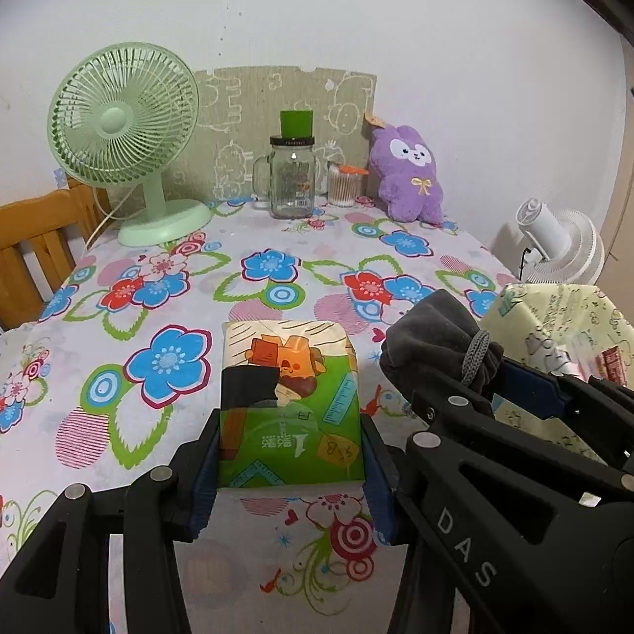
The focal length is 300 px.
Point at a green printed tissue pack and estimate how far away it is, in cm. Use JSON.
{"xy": [289, 378], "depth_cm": 11.6}
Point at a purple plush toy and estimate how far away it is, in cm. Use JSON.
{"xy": [412, 192], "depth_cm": 45.9}
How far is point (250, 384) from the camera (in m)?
0.111
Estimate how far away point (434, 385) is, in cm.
10.7
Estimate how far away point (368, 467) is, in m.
0.090
